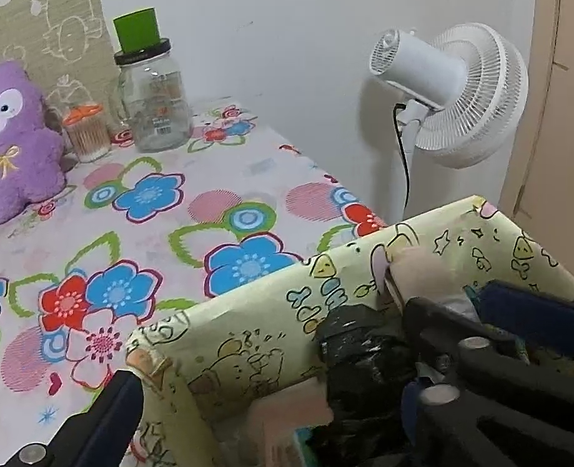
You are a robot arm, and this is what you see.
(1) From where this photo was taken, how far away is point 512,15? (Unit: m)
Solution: Point 512,15 sits about 0.803 meters away.
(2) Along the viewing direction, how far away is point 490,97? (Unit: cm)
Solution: Depth: 53.5 centimeters.
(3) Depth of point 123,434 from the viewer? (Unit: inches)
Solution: Close to 3.3 inches.
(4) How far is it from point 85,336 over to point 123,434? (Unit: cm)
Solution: They're about 21.8 centimeters apart.
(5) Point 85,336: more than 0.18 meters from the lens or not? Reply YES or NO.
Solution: YES
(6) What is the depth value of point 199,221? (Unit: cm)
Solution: It's about 36.2 centimeters away.
